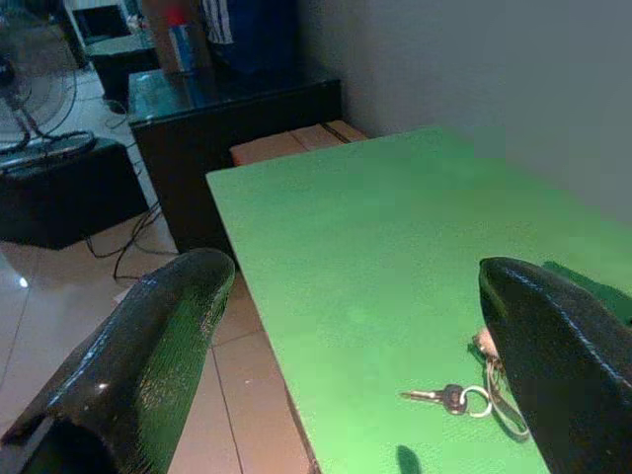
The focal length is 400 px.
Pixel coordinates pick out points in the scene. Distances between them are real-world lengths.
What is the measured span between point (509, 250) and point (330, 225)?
21.5 cm

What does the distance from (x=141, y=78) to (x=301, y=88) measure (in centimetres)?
51.8

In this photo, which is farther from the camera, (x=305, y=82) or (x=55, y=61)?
(x=55, y=61)

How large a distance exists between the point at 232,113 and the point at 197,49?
1.156 feet

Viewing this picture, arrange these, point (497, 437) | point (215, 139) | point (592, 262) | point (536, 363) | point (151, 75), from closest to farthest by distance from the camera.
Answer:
point (536, 363) < point (497, 437) < point (592, 262) < point (215, 139) < point (151, 75)

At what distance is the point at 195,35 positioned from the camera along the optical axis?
111.6 cm

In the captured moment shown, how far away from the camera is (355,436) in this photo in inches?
11.95

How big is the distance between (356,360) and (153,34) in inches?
44.55

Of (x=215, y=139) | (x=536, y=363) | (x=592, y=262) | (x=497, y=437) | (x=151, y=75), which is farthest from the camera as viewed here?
(x=151, y=75)

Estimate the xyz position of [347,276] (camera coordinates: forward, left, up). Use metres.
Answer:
(0.440, -0.032, -0.039)

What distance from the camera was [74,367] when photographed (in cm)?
6.0

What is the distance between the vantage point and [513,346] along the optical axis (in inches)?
3.33

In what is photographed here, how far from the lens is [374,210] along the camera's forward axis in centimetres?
53.8

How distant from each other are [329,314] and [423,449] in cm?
14.7

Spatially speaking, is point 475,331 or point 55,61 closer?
point 475,331

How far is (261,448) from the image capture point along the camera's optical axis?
823mm

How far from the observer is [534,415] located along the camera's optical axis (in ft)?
0.255

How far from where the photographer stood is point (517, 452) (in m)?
0.289

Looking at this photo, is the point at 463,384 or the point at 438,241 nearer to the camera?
the point at 463,384

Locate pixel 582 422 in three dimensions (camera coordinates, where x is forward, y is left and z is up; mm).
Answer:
(65, -43, -30)

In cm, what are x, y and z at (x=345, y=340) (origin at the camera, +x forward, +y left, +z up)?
(37.3, -2.5, -9.3)

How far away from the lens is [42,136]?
4.504 ft

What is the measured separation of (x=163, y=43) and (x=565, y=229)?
111.7 centimetres
